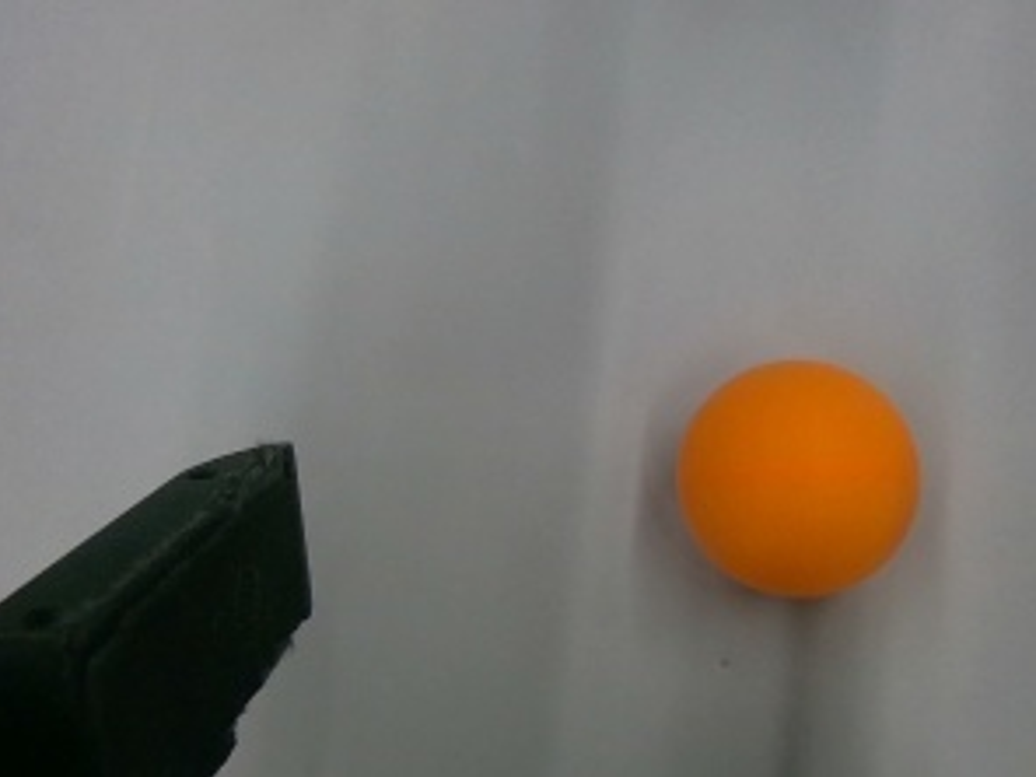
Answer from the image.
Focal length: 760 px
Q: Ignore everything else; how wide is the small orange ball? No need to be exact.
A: 4 cm, roughly.
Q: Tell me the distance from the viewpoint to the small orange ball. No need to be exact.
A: That's 12 cm.
